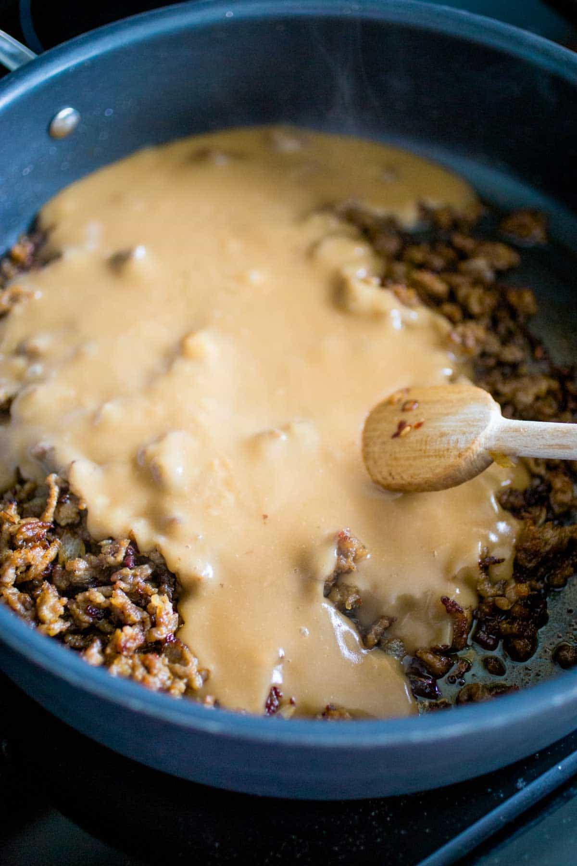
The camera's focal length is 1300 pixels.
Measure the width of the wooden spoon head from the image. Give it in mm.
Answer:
63
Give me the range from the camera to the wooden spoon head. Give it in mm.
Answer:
567
